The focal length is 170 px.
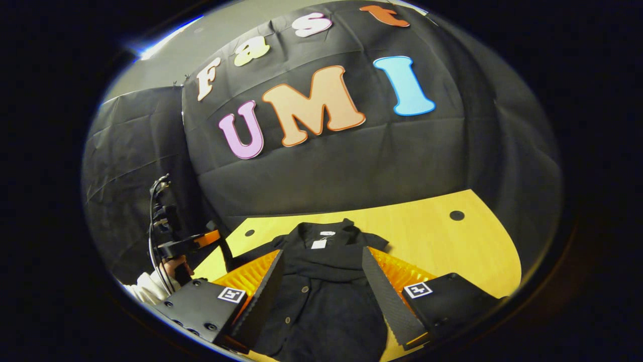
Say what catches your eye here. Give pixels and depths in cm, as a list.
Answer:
- yellow table (452,247): 28.6 cm

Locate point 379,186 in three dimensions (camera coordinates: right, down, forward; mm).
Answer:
(234, -46, 597)

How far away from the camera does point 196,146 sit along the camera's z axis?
2.670ft

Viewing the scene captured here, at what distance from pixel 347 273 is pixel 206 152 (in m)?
1.011

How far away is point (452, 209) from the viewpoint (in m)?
0.397

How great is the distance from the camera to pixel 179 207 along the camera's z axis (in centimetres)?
80.0

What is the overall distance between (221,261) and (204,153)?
2.410 feet

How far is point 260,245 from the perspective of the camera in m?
0.575

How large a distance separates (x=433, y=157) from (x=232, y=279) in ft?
2.114

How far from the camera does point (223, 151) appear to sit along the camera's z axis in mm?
765

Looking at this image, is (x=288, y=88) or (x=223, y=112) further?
(x=223, y=112)

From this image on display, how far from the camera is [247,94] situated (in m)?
0.578

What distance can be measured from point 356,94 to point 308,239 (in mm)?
598

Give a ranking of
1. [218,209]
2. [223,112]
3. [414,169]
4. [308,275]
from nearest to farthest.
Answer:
[308,275]
[414,169]
[223,112]
[218,209]

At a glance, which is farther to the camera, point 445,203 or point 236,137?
point 236,137

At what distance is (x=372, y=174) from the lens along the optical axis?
587mm

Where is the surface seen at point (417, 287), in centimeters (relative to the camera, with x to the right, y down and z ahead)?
(5.4, 5.7, 6.5)

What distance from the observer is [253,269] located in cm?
10.4
